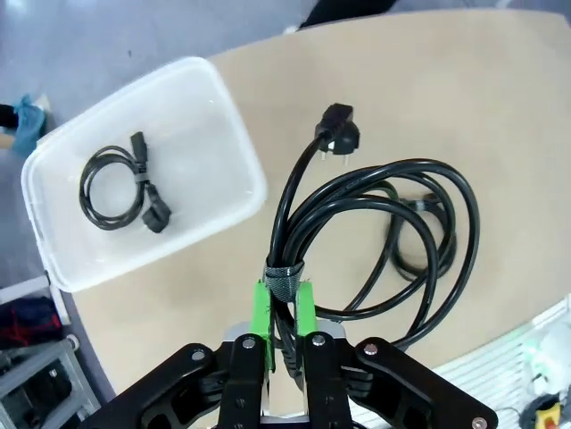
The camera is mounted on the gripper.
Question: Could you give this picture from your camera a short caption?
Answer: A robot gripper handles a bundled black power cable beside a plastic tub.

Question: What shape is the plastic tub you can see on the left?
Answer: It's a rectangle with rounded corners.

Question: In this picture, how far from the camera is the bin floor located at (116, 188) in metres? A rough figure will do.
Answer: Roughly 0.47 metres from the viewpoint.

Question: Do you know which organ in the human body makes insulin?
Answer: The pancreas

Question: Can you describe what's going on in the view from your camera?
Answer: My gripper, which has bright green fingertips, is at a bundle of black cable over a tan tabletop. To the left, a pale plastic tub holds a smaller coiled black cable. Around the table I can see a grey floor and some equipment at the edges.

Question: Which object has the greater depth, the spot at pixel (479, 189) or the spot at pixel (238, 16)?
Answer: My answer is the spot at pixel (238, 16).

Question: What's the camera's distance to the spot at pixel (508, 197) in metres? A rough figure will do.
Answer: I'd estimate 0.47 metres.

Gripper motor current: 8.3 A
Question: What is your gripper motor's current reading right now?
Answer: 8.3 A

